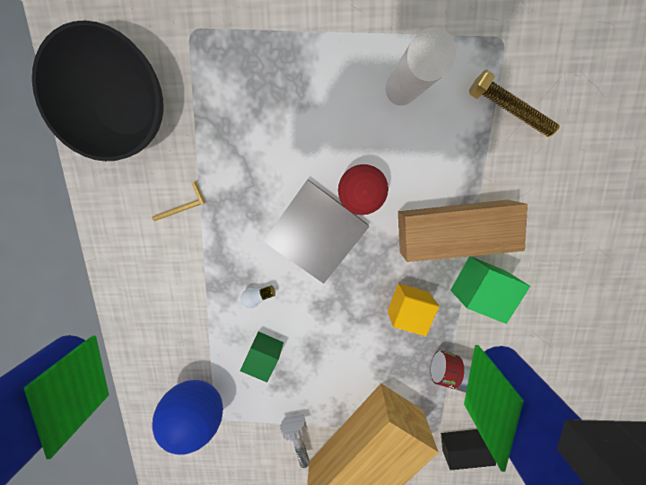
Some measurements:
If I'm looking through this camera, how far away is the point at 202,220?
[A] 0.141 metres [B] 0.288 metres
B
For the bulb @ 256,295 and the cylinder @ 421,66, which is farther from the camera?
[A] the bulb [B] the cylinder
A
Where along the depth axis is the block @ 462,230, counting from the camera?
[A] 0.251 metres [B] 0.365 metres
A
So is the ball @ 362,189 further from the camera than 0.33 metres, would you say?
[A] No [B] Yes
A
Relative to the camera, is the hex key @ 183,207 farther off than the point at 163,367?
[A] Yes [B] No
B
